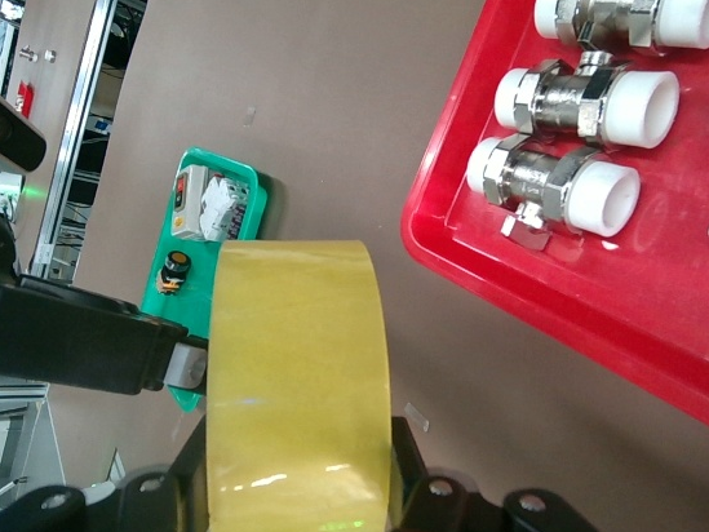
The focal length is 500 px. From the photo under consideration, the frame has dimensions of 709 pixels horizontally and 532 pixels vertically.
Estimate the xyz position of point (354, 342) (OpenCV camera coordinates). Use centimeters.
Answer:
(0.0, 1.9, 12.3)

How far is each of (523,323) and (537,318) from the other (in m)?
0.034

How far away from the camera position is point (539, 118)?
317mm

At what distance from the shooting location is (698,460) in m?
0.268

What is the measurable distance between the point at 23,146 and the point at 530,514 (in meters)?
0.222

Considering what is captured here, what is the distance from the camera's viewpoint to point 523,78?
32.0 cm

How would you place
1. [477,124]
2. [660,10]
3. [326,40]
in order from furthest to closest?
1. [326,40]
2. [477,124]
3. [660,10]

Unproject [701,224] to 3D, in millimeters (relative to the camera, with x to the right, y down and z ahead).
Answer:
(193, -23, 280)

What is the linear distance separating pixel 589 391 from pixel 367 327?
9.61 inches

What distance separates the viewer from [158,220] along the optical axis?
898 millimetres

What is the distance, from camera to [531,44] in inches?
14.42

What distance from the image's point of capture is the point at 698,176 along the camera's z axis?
11.20 inches

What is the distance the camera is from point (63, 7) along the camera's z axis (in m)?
2.078

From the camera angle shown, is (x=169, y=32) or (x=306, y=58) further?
(x=169, y=32)

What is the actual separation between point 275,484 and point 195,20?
980mm

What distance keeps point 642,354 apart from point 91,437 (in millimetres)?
1061

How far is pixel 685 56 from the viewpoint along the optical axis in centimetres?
29.6

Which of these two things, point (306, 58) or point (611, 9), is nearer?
point (611, 9)

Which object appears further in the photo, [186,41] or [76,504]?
[186,41]

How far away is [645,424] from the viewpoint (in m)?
0.288

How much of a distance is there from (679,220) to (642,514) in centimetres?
16.8

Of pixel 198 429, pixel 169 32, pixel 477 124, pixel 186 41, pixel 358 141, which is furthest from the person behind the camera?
pixel 169 32

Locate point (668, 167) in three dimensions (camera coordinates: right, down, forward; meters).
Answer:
(0.185, -0.058, 0.296)
